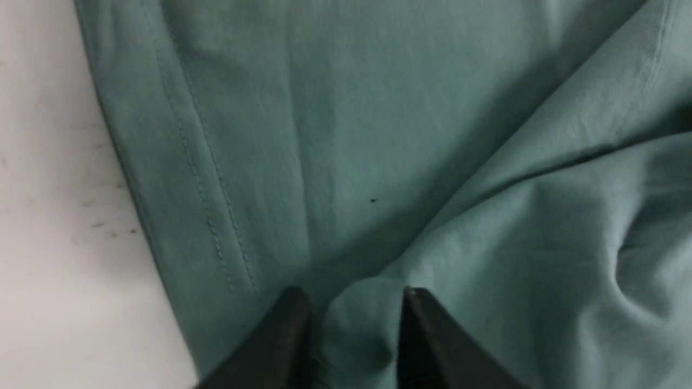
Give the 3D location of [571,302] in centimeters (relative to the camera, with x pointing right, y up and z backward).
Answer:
(7.3, -3.4, -16.1)

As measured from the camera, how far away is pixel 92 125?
0.128 meters

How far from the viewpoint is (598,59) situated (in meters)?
0.174

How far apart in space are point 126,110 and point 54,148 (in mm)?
20

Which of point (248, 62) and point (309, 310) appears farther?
point (248, 62)

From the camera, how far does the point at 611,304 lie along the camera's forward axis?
0.528 feet

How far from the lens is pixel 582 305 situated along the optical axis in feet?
0.525

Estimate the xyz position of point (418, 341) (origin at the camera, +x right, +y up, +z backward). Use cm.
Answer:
(1.4, -2.8, -9.8)

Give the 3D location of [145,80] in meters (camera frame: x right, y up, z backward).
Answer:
(-0.055, 0.033, -0.134)

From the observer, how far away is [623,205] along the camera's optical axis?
167 mm

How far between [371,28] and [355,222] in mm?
61

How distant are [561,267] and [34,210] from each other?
6.11 inches

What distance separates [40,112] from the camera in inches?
4.75

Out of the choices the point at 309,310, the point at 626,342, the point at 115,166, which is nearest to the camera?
the point at 309,310

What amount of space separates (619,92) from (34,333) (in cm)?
19.3

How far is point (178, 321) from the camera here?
13.4cm

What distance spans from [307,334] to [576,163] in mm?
119

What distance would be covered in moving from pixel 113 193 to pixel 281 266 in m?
0.049

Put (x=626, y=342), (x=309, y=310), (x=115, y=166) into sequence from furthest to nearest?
(x=626, y=342), (x=115, y=166), (x=309, y=310)

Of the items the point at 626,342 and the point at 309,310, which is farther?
the point at 626,342

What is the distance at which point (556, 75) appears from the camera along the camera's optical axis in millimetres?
180

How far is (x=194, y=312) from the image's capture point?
0.441ft

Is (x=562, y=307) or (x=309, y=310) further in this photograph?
(x=562, y=307)
